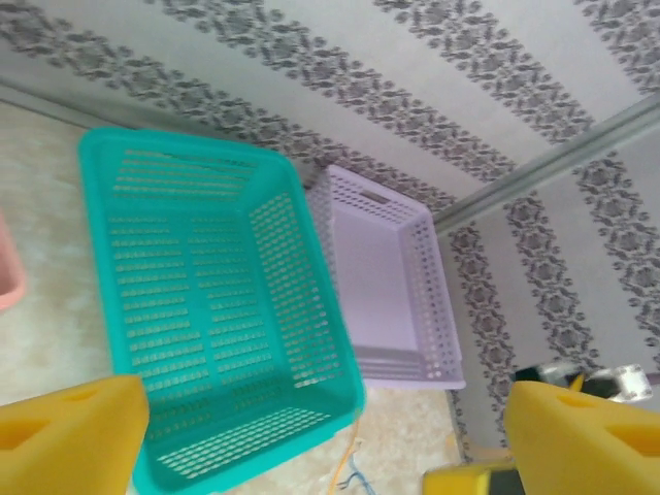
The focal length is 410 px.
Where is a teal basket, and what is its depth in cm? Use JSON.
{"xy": [221, 304], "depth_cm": 51.7}
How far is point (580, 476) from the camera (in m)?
0.070
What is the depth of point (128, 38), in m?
0.445
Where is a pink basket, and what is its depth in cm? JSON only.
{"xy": [14, 293], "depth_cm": 31.8}
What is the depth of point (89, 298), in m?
0.426
